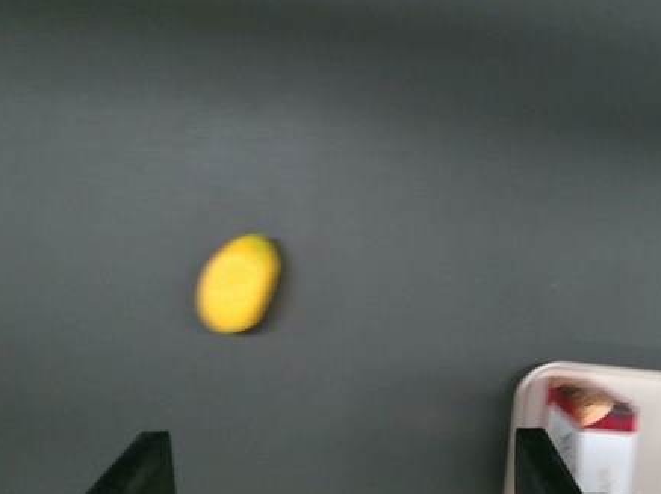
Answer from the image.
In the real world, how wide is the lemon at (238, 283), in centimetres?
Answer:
6.4 centimetres
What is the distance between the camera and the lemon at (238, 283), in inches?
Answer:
18.3 inches
